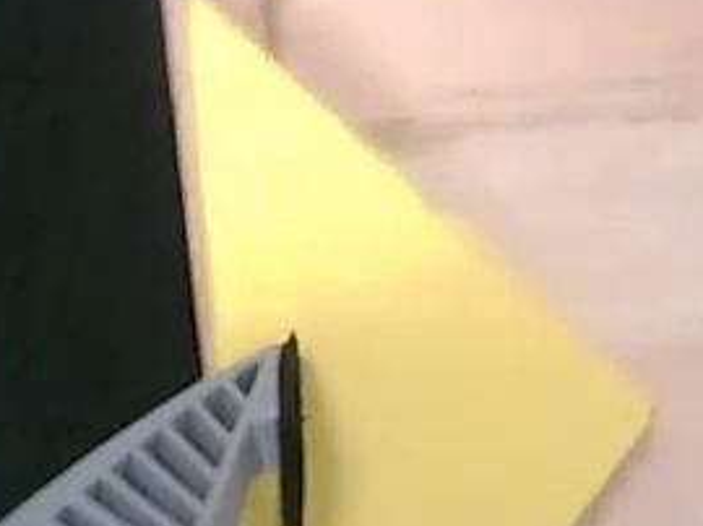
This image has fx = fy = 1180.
The picture puts point (654, 92) at a depth of 5.7 in.
The picture puts point (696, 433) at a depth of 5.9 in.
The picture puts point (318, 352) at a depth of 5.2 in.
The picture puts the yellow triangle at (381, 373) at a depth of 5.3 in.
The picture puts point (264, 1) at a depth of 5.2 in.
The picture puts point (561, 433) at a depth of 5.5 in.
The distance between the lens and point (214, 295) is 5.2 in.
